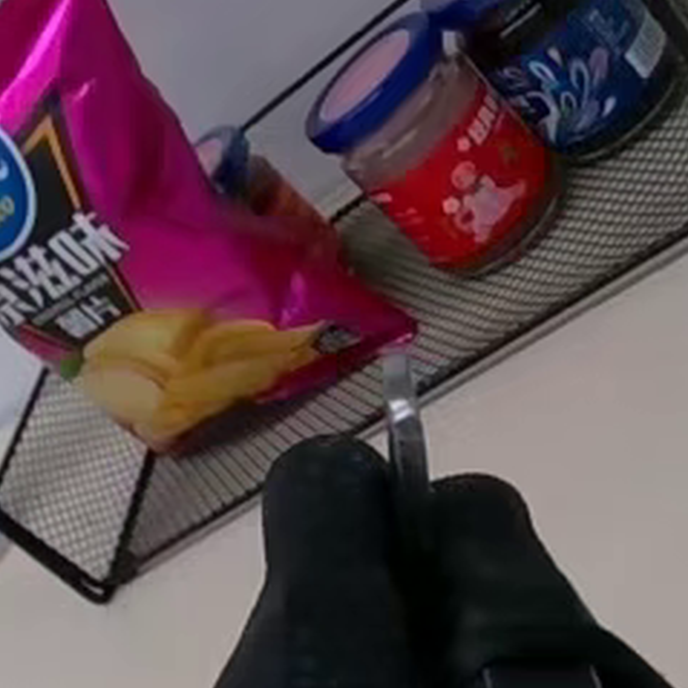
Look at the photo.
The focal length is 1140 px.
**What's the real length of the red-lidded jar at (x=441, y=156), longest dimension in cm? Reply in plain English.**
It's 9.0 centimetres long.

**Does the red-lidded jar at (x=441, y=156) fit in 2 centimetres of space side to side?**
no

